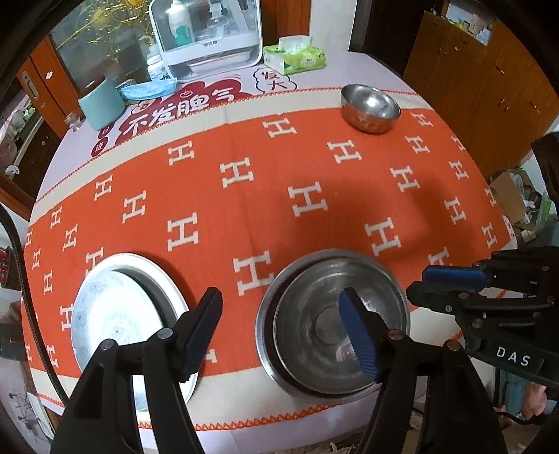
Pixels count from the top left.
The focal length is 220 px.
Under 40cm from the camera, the white plates located at (115, 306)?
Options: No | Yes
Yes
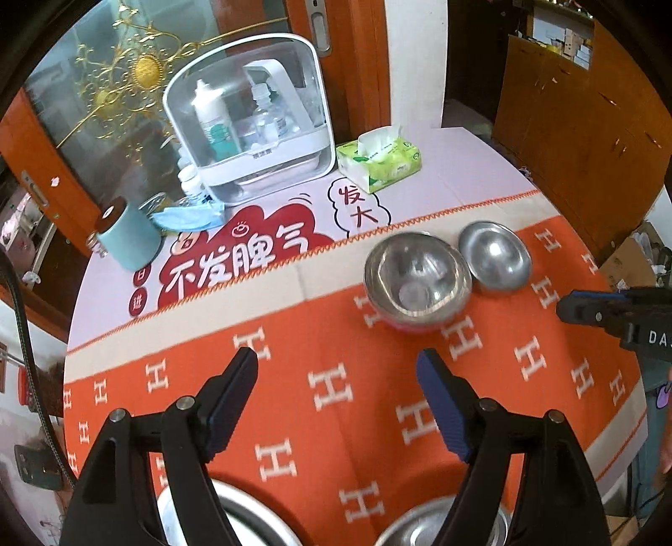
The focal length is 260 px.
Under 50cm from the camera, pixel (218, 489)?
Options: Yes | No
Yes
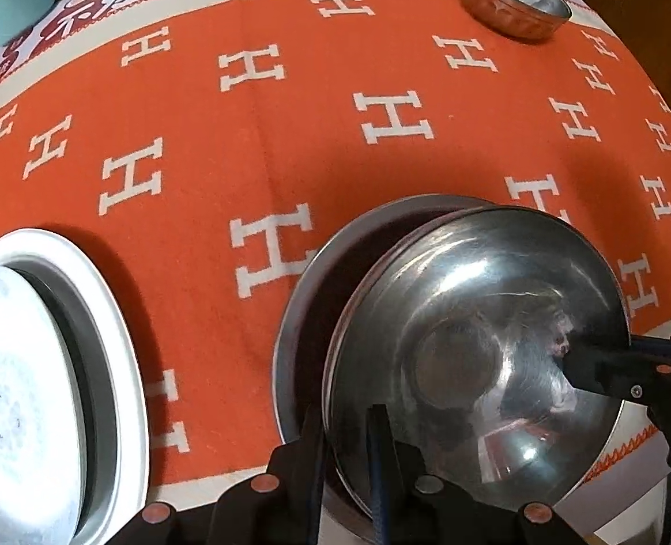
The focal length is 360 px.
Under 9cm from the camera, the larger steel bowl located at (309, 282)?
Options: Yes | No
No
